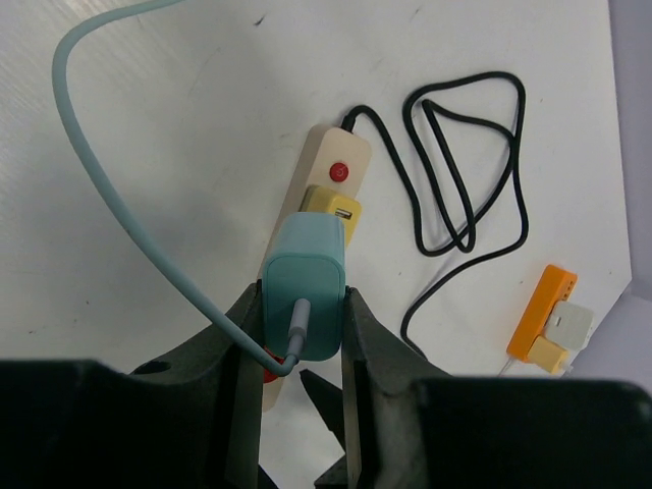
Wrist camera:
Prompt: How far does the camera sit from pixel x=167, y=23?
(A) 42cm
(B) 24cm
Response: B

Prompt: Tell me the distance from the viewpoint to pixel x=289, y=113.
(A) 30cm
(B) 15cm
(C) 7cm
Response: A

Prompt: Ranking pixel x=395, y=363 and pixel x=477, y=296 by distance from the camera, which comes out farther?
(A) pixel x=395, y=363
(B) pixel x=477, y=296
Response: B

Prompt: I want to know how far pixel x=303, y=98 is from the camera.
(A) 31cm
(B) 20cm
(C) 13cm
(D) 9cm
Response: A

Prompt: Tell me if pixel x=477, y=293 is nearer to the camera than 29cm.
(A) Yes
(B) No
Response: B

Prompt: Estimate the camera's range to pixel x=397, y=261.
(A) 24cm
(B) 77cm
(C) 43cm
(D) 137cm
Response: C

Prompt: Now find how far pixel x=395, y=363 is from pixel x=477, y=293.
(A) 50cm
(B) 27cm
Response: A

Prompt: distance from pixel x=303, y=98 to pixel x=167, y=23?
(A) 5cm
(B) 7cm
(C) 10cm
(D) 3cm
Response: C

